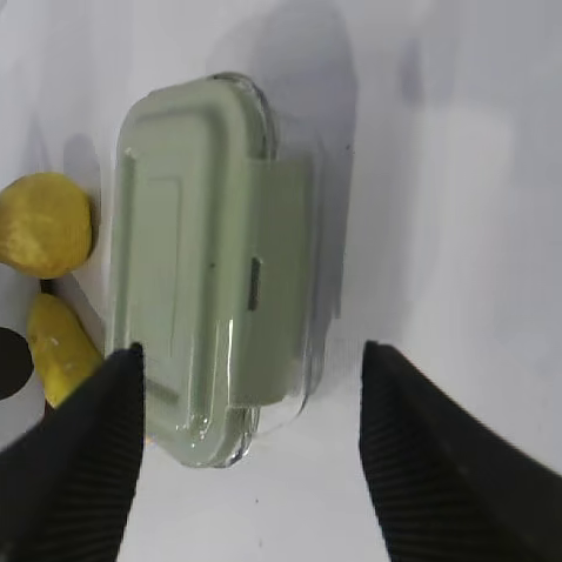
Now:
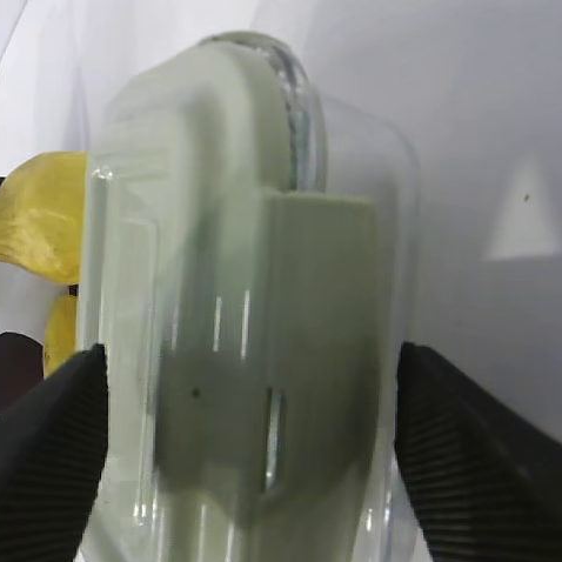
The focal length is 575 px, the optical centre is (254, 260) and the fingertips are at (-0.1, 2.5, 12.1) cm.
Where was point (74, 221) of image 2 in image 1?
[57, 222]
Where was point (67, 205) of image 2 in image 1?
[51, 210]
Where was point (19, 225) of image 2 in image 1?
[13, 228]
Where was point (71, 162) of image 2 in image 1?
[52, 179]
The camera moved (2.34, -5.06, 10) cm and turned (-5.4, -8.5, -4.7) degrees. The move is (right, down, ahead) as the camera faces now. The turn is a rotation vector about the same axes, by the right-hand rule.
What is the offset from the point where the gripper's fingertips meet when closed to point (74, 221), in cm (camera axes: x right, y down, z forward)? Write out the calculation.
In image 1: (57, 222)
Lens distortion: small
Without the rotation = (57, 222) rotated by (5.4, 8.5, 4.7) degrees = (152, 157)
Disparity in x = 152 - 74 = 78 px
Pixels from centre = 152 - 254 = -102 px
Depth = (focal length * move right - pixels from centre * move ahead) / disparity = (575 * 2.34 - (-102) * 10) / 78 = (1345.5 - (-1020)) / 78 = 2365.5 / 78 = 30.3 cm
Right of the camera = (x - centre x) * depth / focal length = (74 - 254) * 30.3 / 575 = -9.5 cm
Down from the camera = (y - centre y) * depth / focal length = (221 - 260) * 30.3 / 575 = -2.1 cm
Offset = (right, down, depth) - fingertips = (-9.5, -2.1, 30.3) - (-0.1, 2.5, 12.1) = (-9.4, -4.6, 18.2) cm
Between the fingers? no
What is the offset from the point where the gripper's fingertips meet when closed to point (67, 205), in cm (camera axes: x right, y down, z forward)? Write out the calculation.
In image 1: (51, 210)
Lens distortion: small
Without the rotation = (51, 210) rotated by (5.4, 8.5, 4.7) degrees = (147, 145)
Disparity in x = 147 - 67 = 80 px
Pixels from centre = 147 - 254 = -107 px
Depth = (focal length * move right - pixels from centre * move ahead) / disparity = (575 * 2.34 - (-107) * 10) / 80 = (1345.5 - (-1070)) / 80 = 2415.5 / 80 = 30.2 cm
Right of the camera = (x - centre x) * depth / focal length = (67 - 254) * 30.2 / 575 = -9.8 cm
Down from the camera = (y - centre y) * depth / focal length = (205 - 260) * 30.2 / 575 = -2.9 cm
Offset = (right, down, depth) - fingertips = (-9.8, -2.9, 30.2) - (-0.1, 2.5, 12.1) = (-9.7, -5.4, 18.1) cm
Between the fingers? no
